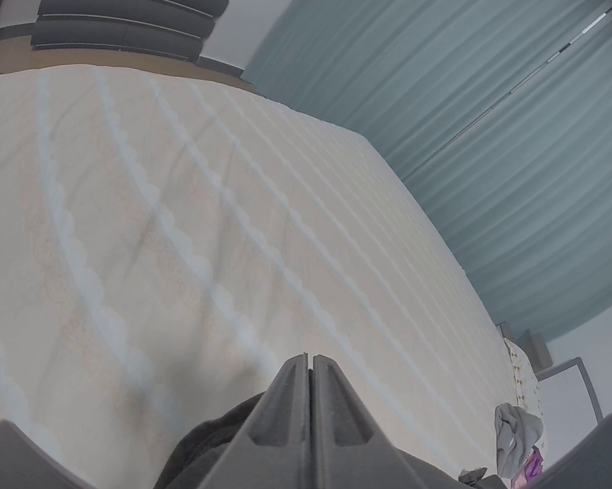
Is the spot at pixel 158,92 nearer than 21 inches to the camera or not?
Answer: Yes
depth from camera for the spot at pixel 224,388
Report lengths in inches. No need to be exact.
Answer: 5 inches
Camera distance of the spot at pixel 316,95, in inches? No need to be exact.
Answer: 57 inches
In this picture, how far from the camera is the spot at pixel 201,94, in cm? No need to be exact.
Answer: 31 centimeters
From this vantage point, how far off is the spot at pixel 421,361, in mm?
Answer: 296 millimeters
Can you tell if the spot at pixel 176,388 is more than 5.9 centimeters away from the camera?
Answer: Yes
